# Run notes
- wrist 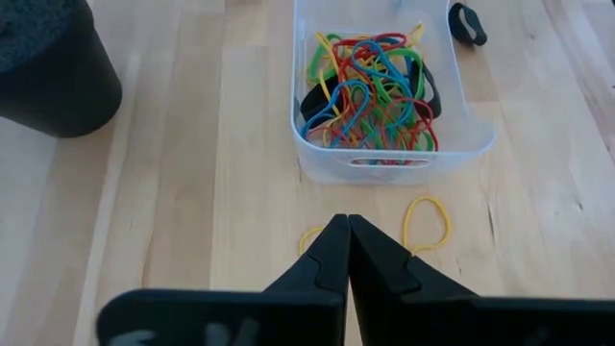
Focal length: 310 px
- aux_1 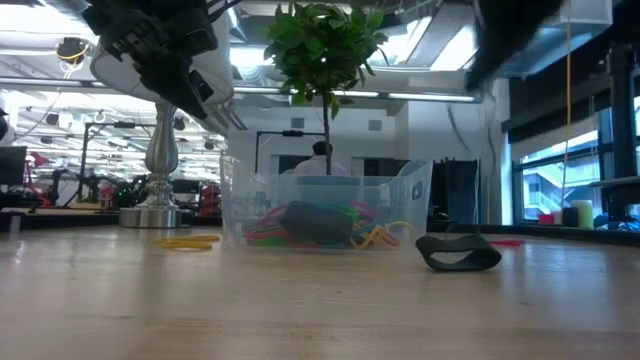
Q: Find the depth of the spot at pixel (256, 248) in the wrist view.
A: About 9.9 inches
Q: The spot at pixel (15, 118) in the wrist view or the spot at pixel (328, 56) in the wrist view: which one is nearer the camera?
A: The spot at pixel (15, 118) in the wrist view
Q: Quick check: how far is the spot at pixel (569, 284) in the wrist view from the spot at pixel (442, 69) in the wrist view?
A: About 8.9 inches
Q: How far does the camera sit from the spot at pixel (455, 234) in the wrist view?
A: About 10.3 inches
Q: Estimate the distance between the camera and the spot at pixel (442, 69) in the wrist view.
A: About 12.9 inches
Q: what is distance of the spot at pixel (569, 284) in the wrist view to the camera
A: About 9.9 inches
